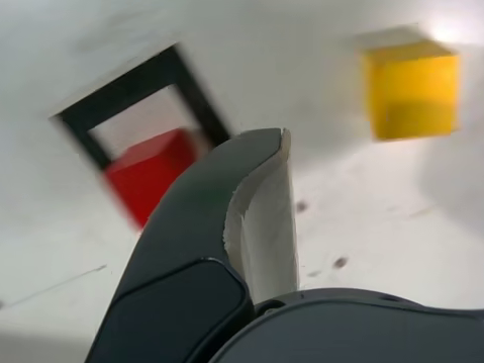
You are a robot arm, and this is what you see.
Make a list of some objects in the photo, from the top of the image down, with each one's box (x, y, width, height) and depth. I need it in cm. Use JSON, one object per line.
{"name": "yellow cube", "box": [363, 40, 96, 100], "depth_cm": 18.8}
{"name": "red cube", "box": [104, 129, 93, 97], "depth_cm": 21.6}

